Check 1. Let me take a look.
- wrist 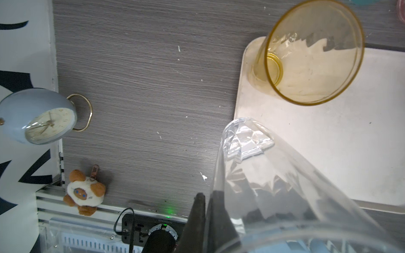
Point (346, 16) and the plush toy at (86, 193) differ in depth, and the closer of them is point (346, 16).
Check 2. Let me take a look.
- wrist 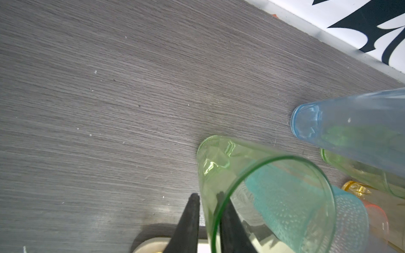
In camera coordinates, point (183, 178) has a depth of 21.0 centimeters.
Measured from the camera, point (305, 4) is 22.2 centimeters away.
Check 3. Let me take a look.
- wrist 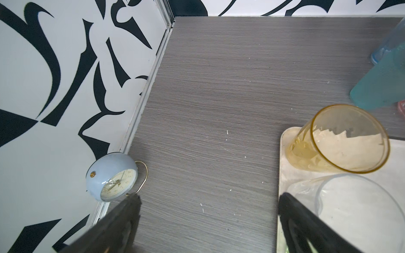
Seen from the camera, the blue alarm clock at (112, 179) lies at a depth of 27.8 centimeters.
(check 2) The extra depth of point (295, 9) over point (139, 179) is 3.1 centimeters.
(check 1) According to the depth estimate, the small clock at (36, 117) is 22.4 centimeters from the camera.
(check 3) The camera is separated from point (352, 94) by 31.4 centimeters.
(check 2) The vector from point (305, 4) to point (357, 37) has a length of 12.8 centimeters.
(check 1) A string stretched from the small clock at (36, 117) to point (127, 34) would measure 18.8 centimeters.
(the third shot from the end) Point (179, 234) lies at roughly 34.4 centimeters from the camera.
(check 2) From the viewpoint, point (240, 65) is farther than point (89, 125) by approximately 3.4 centimeters.
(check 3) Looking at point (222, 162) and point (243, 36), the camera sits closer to point (222, 162).
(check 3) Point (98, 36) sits 32.2 centimeters from the camera.
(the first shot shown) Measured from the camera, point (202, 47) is 25.7 centimeters away.
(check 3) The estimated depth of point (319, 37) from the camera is 38.1 centimeters.
